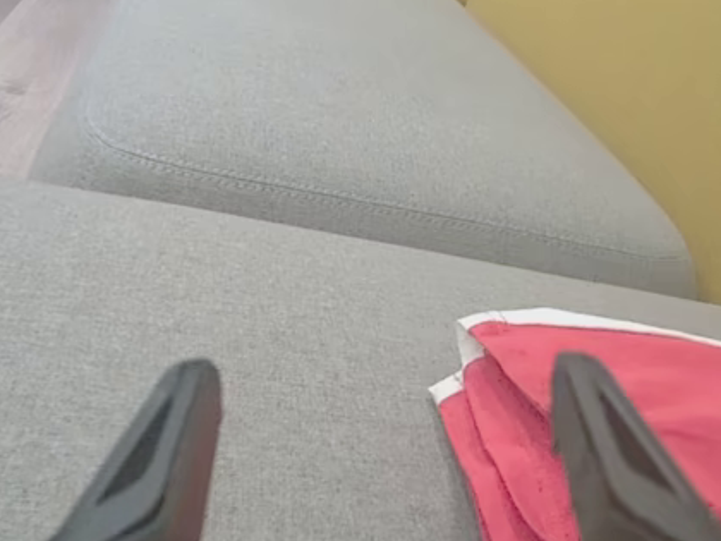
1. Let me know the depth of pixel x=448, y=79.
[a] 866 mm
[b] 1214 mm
[a]
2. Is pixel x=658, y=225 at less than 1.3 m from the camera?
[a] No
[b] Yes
[b]
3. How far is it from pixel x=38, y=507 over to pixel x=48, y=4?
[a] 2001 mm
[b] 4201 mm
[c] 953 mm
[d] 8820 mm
[a]
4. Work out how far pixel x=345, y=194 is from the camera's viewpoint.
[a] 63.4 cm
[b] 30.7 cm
[a]
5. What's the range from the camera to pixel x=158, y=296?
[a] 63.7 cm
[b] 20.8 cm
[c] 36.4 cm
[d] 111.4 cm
[c]
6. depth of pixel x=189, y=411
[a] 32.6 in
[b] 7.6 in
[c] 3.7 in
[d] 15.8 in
[c]
